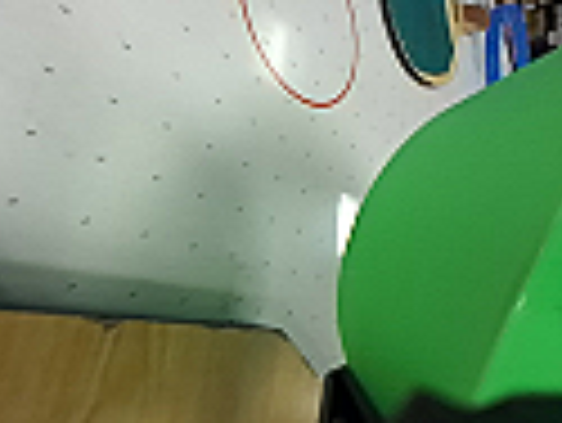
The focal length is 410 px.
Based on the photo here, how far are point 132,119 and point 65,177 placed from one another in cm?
4.0

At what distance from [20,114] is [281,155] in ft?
0.455

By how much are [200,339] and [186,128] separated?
101 mm

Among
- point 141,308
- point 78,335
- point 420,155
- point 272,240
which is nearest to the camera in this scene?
point 420,155

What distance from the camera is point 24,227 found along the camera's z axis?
150 mm

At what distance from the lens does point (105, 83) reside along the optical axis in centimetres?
17.4

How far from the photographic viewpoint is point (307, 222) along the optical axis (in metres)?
0.266

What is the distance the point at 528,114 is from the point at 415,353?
0.044 m

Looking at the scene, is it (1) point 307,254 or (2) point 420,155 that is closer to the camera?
(2) point 420,155

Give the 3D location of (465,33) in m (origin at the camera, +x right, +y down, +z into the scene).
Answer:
(0.235, -0.227, 0.517)

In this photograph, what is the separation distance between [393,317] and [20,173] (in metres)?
0.141

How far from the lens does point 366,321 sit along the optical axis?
0.277 feet

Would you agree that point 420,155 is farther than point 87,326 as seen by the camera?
No

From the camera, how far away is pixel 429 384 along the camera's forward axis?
67mm

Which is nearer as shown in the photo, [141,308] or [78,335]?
[78,335]

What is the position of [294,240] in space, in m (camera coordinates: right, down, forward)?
(0.009, 0.018, 0.256)

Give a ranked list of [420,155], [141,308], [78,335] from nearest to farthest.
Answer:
[420,155]
[78,335]
[141,308]

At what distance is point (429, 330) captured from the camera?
0.221 ft

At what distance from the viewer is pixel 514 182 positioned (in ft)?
0.198

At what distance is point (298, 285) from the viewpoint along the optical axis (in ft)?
0.844

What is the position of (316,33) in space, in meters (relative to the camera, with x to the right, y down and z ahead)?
(0.025, -0.125, 0.287)

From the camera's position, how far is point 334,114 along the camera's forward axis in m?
0.295

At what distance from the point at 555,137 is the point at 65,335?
15.1cm
